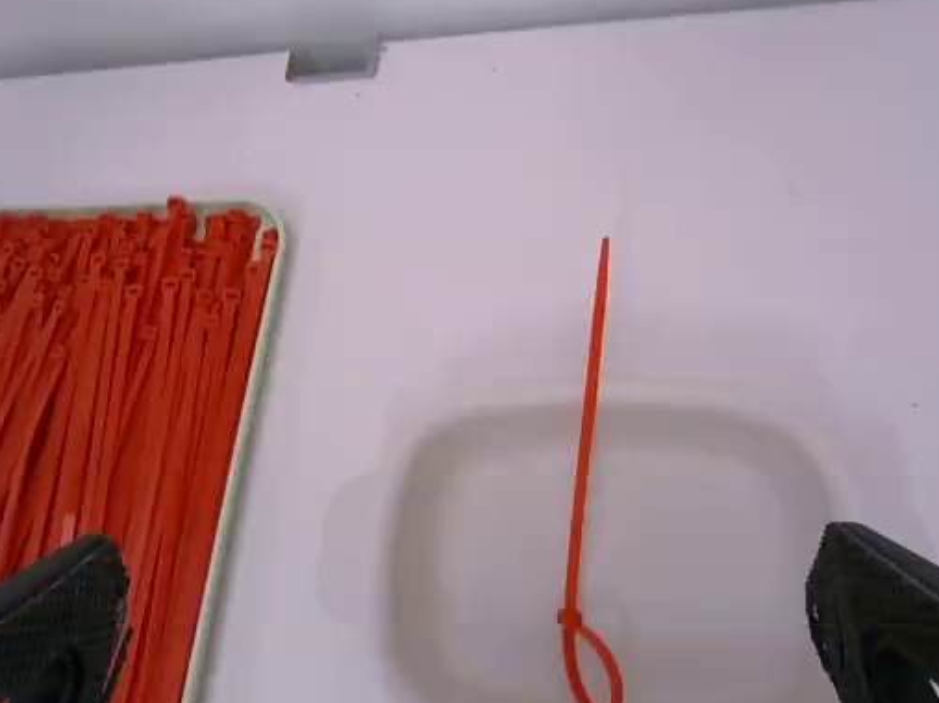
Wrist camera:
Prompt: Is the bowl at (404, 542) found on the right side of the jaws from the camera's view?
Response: no

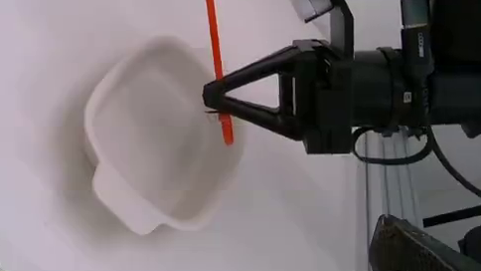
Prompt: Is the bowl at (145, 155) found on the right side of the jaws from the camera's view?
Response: no

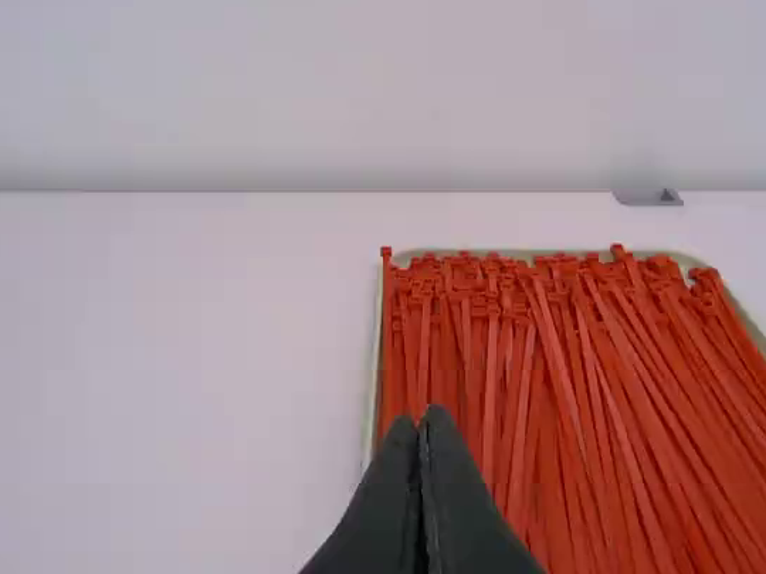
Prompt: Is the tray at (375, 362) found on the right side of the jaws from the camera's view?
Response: no

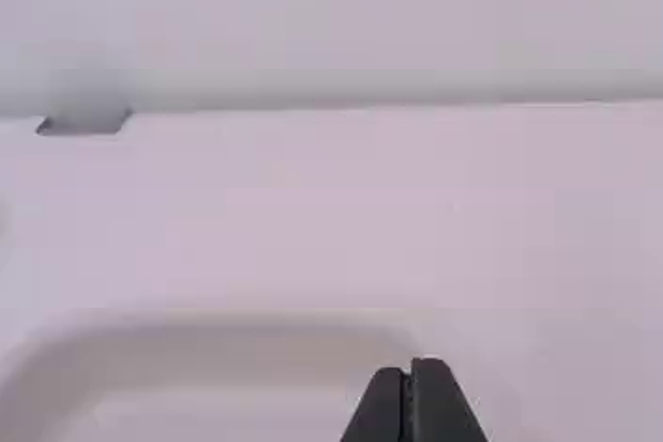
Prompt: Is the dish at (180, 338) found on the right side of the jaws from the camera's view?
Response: no

